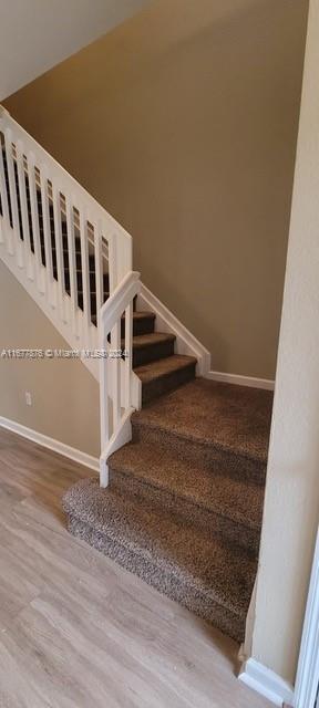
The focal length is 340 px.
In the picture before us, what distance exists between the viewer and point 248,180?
8.11 feet

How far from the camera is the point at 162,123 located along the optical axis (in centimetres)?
276

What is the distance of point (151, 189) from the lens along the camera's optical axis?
2.93 m

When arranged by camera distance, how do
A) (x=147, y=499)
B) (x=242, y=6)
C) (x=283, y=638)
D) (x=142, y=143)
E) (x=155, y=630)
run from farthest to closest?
(x=142, y=143), (x=242, y=6), (x=147, y=499), (x=155, y=630), (x=283, y=638)

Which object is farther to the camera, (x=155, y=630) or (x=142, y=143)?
(x=142, y=143)

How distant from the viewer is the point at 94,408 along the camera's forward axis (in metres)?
2.42

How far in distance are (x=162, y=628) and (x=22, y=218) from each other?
98.4 inches

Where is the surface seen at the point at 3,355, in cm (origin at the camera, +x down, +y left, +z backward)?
(1, 133, -293)

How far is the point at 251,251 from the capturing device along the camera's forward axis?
8.38 ft

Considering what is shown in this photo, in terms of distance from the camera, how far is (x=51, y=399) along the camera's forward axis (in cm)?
269

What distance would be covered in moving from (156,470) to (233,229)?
6.02 ft

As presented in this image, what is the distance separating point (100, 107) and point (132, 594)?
3689 mm

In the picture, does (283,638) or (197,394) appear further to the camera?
(197,394)

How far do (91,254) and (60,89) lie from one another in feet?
5.52

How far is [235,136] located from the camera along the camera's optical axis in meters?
2.47

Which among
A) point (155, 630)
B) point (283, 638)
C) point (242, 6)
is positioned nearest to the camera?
point (283, 638)

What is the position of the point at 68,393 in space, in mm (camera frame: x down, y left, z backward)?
(292, 680, -2549)

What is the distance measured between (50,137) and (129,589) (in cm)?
404

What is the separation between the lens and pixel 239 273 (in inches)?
104

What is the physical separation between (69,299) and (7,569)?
5.13ft

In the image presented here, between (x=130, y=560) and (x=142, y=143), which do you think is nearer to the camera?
(x=130, y=560)

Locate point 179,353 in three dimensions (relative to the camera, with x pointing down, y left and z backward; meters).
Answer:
(0.00, -0.18, -2.97)

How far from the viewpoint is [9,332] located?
280 cm
